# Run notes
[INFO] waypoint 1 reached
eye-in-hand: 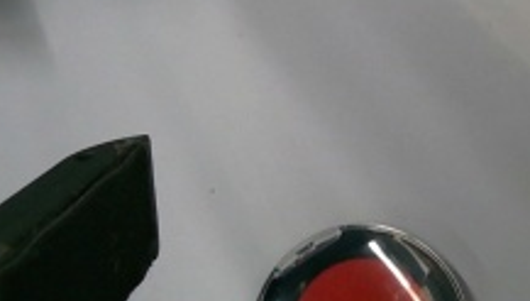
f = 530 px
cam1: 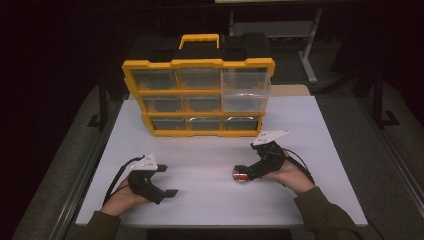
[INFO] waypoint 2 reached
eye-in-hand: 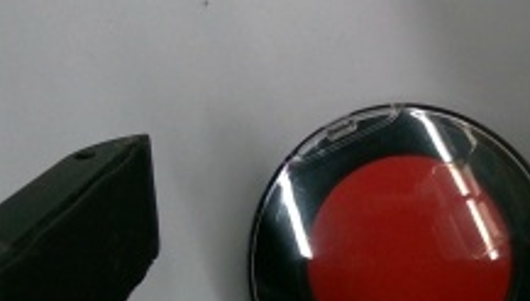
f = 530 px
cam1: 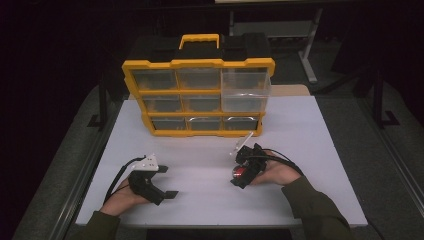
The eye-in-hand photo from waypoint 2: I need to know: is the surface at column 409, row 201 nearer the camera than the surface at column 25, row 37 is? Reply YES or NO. YES
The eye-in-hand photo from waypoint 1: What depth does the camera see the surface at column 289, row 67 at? Approximately 22 cm.
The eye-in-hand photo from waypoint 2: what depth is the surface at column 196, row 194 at I'd estimate 12 cm.
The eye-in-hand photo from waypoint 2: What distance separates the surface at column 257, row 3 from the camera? 12 cm from the camera.
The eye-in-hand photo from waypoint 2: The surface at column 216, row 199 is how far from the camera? Depth: 12 cm.
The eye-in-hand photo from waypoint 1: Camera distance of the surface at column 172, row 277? 18 cm or so.
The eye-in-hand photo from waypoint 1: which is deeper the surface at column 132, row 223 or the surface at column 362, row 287 The surface at column 362, row 287 is more distant.
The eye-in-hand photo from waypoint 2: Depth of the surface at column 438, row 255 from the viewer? It's about 10 cm away.
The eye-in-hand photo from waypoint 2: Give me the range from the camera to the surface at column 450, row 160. Roughly 10 cm from the viewpoint.
